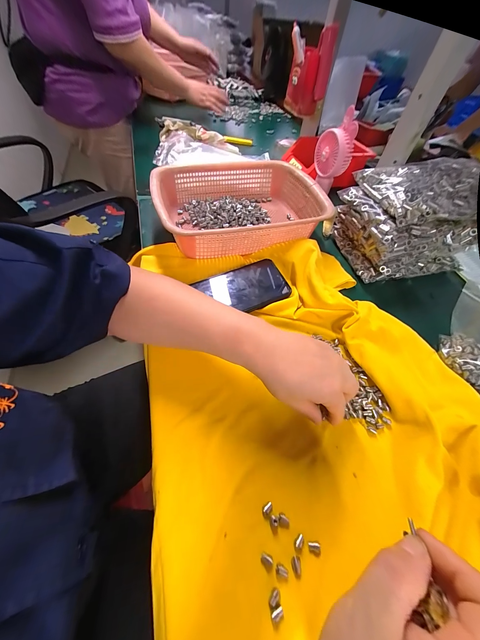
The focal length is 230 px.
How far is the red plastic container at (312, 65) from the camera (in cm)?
49.8
